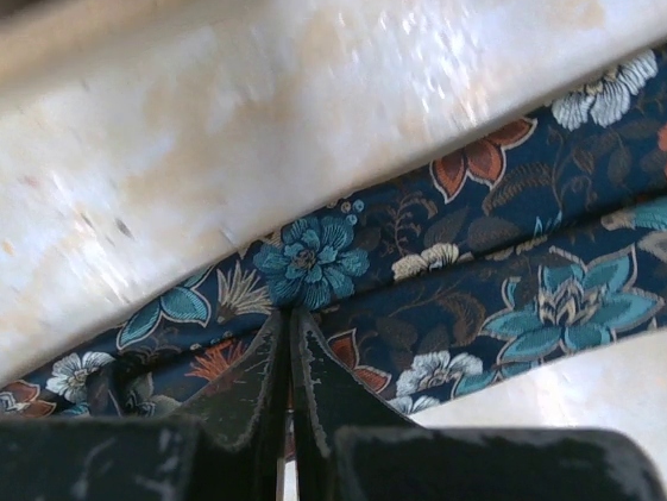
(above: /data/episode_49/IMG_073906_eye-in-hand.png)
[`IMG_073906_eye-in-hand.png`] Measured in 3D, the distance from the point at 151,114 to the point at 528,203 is 9.9 cm.
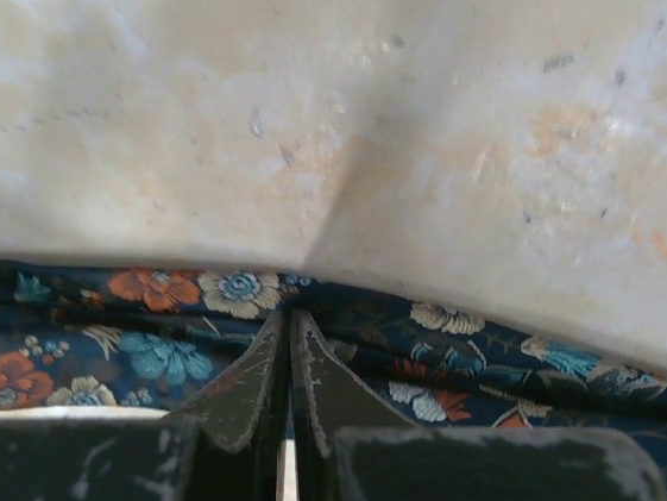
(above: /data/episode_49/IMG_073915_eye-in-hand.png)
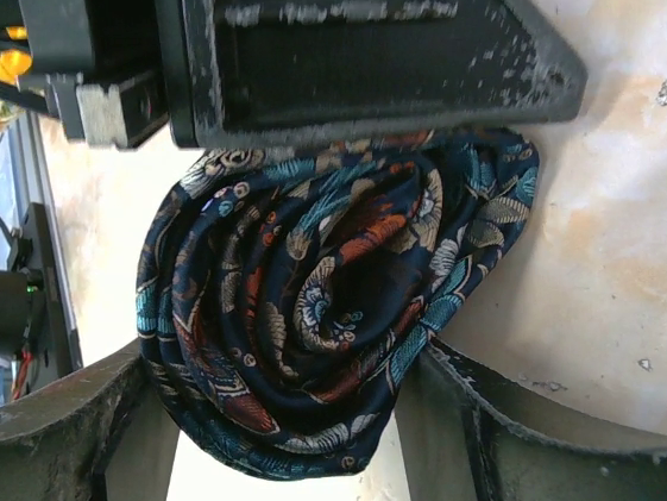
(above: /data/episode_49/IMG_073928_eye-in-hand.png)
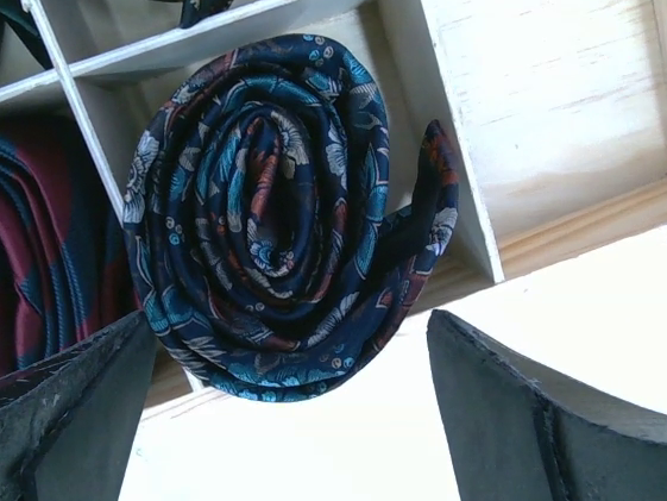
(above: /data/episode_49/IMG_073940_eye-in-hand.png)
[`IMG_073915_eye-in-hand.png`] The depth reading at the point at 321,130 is 12.9 cm.
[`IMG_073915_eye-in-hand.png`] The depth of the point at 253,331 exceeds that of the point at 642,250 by 2.8 cm.
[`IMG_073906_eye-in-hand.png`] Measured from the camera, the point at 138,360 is 15.5 cm away.
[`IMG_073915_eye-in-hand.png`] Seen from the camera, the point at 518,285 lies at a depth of 13.6 cm.
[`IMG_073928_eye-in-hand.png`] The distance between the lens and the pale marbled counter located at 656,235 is 11.0 cm.
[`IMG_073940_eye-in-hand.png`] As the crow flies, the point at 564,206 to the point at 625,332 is 7.0 cm.
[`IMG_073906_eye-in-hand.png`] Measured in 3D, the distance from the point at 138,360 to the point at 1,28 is 9.8 cm.
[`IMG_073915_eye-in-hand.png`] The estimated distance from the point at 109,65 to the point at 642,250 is 14.2 cm.
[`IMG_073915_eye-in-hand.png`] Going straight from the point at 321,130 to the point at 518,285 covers 6.4 cm.
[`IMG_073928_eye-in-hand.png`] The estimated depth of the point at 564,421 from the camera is 7.5 cm.
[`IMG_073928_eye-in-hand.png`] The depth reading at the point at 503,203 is 12.3 cm.
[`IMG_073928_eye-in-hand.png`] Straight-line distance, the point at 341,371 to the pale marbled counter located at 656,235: 7.2 cm.
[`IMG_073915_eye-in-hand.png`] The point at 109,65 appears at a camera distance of 13.1 cm.
